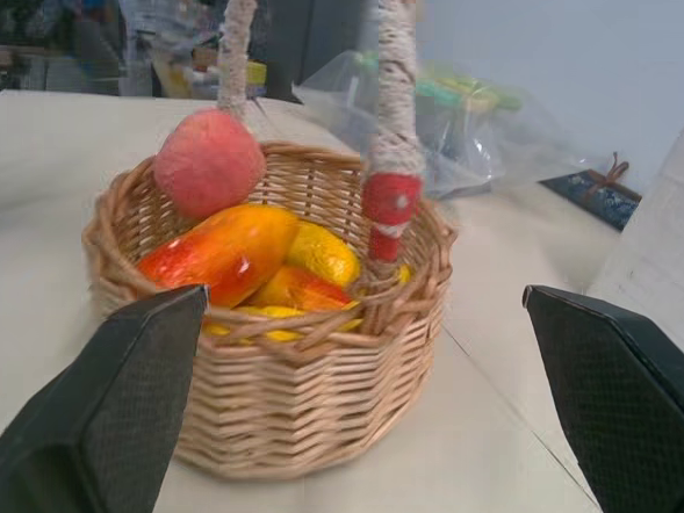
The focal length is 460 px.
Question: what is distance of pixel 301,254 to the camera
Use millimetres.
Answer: 317

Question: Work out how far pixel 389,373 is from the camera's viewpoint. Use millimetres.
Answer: 208

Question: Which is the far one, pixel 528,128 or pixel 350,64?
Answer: pixel 350,64

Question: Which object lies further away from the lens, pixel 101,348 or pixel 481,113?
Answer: pixel 481,113

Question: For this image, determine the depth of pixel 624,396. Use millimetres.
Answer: 68

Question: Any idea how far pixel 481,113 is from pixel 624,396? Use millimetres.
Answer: 533

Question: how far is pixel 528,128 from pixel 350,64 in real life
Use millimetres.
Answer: 279

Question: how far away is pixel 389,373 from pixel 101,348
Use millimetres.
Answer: 159

